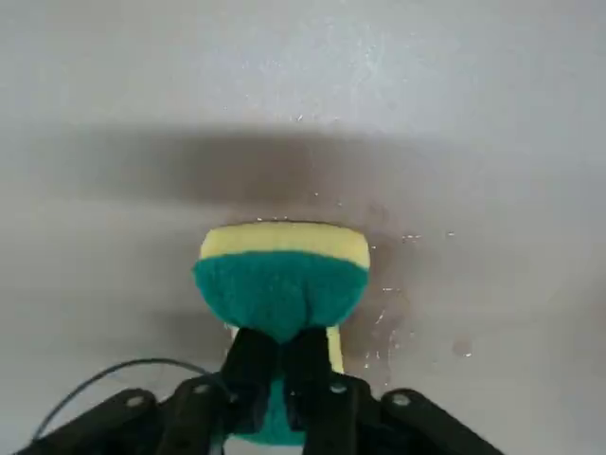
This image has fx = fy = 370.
I'd like to know which is nearer the camera: the spot at pixel (259, 333) or the spot at pixel (463, 403).
Answer:
The spot at pixel (259, 333)
What depth does the camera see the spot at pixel (525, 318) at? Roughly is fine.
Answer:
183mm
Can you tell me whether the spot at pixel (133, 426) or the spot at pixel (290, 323) is closer to the camera?
Answer:
The spot at pixel (133, 426)
Measure how far the spot at pixel (382, 422) and the spot at pixel (290, 323) are from each other. Roughly is fine.
Answer:
49mm
How far does the camera sit from the spot at pixel (14, 332)? Roughly is fine.
Answer:
182mm
What's the range from the camera to the spot at pixel (382, 422)? Roughly is fine.
Answer:
97mm
I'd like to know the distance between the spot at pixel (133, 426) and the spot at pixel (525, 318). Roughly is fine.
Answer:
179mm
